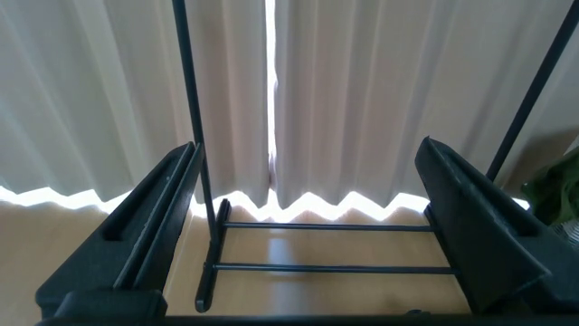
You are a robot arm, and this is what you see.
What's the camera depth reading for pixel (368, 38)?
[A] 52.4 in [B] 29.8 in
[B] 29.8 in
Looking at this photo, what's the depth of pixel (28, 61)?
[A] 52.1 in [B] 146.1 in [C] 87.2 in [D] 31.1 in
[D] 31.1 in
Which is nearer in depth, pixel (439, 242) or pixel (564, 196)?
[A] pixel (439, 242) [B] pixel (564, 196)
[B] pixel (564, 196)
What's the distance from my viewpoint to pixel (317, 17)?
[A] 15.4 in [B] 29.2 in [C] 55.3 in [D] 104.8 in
[B] 29.2 in
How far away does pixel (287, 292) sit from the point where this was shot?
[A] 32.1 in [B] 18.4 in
[A] 32.1 in
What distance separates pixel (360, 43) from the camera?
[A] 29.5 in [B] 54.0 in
[A] 29.5 in
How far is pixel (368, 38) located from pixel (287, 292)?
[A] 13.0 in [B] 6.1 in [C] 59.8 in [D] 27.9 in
[D] 27.9 in
